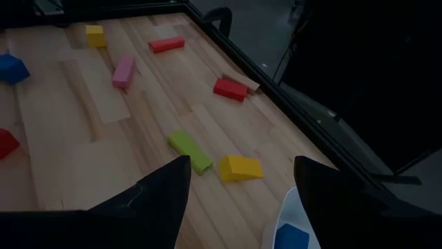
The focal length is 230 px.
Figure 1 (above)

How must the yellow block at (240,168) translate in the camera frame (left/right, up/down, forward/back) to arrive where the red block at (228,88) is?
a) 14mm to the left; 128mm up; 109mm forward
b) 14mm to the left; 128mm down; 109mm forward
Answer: a
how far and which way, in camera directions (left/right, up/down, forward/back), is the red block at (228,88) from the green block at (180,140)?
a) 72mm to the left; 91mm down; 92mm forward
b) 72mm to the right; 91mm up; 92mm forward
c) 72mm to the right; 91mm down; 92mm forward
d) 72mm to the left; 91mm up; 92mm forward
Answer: b
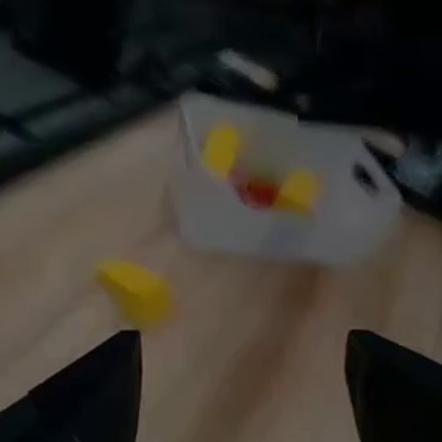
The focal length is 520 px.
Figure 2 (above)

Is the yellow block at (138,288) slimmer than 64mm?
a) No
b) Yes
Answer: b
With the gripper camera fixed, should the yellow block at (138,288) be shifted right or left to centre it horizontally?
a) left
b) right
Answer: b
